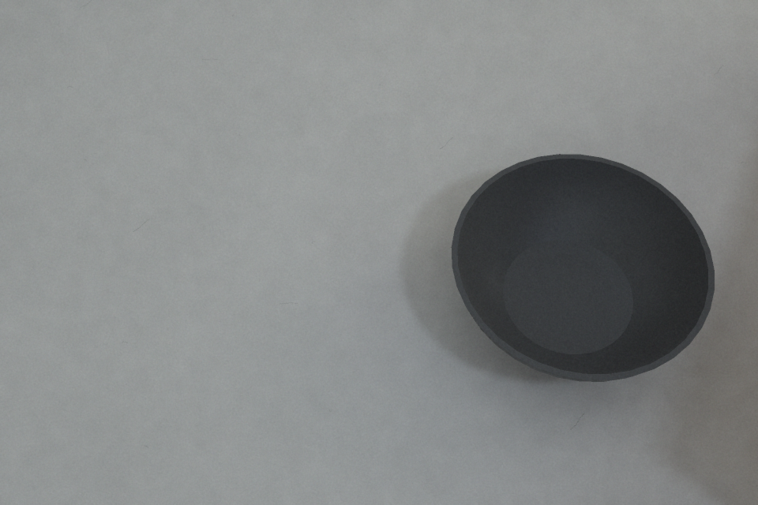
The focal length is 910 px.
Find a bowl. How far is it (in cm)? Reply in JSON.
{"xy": [583, 267], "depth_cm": 48.9}
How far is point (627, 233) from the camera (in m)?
0.488
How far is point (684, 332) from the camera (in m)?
0.435
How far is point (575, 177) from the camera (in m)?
0.486
